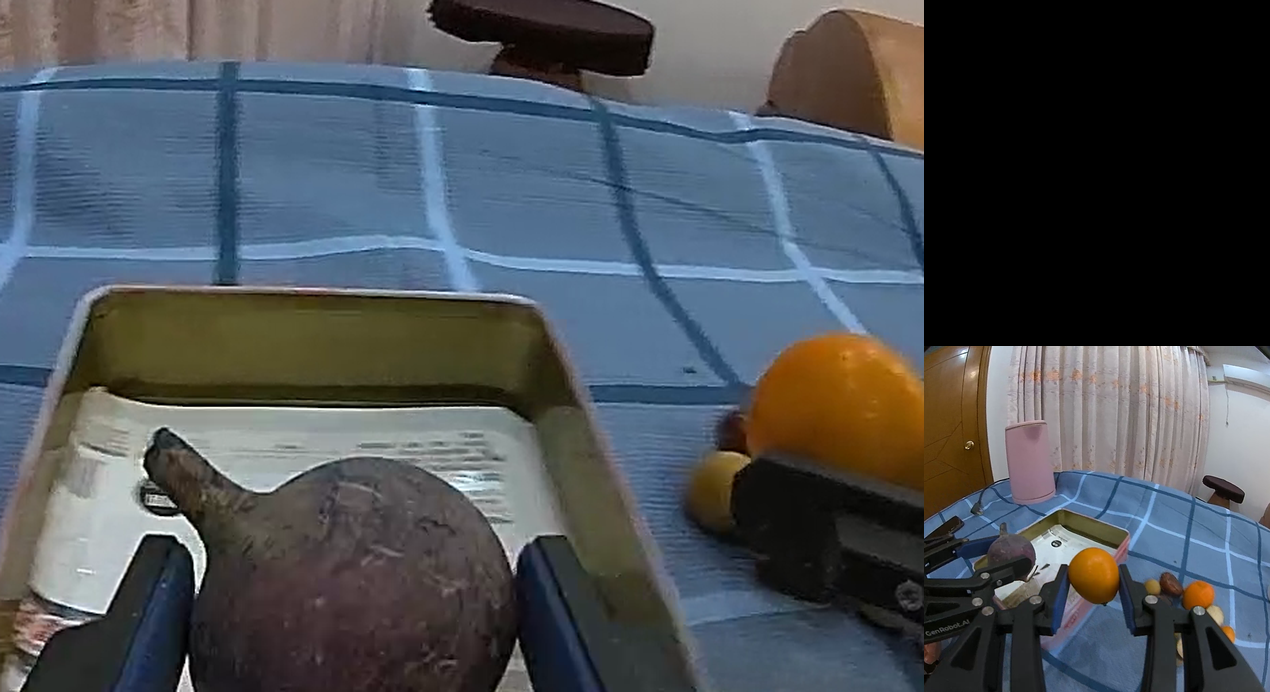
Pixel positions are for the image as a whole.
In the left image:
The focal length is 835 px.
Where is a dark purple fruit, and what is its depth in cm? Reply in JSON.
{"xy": [355, 629], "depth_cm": 9.4}
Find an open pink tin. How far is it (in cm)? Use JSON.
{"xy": [592, 439], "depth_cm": 21.3}
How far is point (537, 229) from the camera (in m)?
0.404
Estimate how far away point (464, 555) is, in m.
0.104
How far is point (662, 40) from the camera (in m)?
2.334
